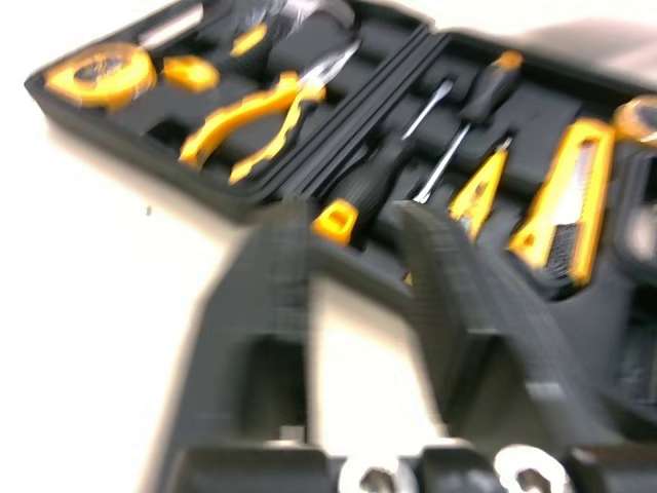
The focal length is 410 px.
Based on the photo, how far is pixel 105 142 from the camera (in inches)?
10.14

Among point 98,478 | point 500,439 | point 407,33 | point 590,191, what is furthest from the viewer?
point 407,33

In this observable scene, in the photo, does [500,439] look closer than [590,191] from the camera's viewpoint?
Yes

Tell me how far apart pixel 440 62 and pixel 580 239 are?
0.159 meters

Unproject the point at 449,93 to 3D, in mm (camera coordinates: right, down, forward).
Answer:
(81, -102, 270)

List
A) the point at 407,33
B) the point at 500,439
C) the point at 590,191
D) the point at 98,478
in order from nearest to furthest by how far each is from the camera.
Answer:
the point at 500,439 < the point at 98,478 < the point at 590,191 < the point at 407,33

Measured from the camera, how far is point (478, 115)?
0.808 ft

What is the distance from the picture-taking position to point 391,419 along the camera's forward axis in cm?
17.5

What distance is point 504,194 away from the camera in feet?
0.756

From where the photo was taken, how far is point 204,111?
249mm

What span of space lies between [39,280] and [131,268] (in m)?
0.051

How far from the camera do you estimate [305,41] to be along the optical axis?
0.941 ft

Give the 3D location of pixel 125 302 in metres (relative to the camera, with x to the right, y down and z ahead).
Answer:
(-0.108, 0.031, 0.214)

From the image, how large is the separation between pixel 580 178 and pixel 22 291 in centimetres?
31.6

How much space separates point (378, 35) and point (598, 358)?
247 millimetres

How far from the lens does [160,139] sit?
249 mm

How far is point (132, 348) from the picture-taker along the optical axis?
0.197 meters

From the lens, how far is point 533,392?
0.200ft

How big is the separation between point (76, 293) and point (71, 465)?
90 millimetres

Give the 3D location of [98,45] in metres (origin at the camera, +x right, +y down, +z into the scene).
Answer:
(-0.164, -0.142, 0.285)

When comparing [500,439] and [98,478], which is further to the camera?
[98,478]

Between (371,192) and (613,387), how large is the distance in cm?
14.0
